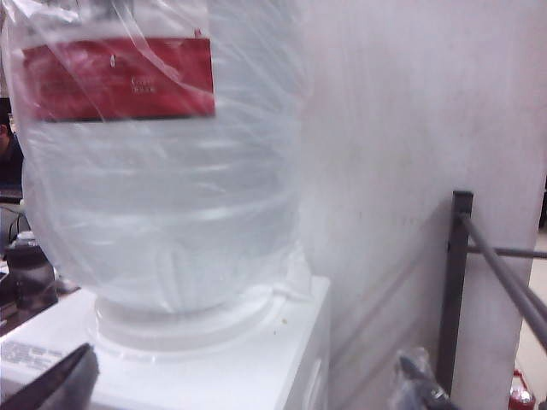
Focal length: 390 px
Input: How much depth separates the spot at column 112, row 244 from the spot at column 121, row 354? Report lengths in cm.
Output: 4.8
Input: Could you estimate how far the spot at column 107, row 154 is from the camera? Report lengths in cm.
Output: 29.2
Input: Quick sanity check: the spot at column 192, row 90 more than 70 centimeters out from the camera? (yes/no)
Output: no
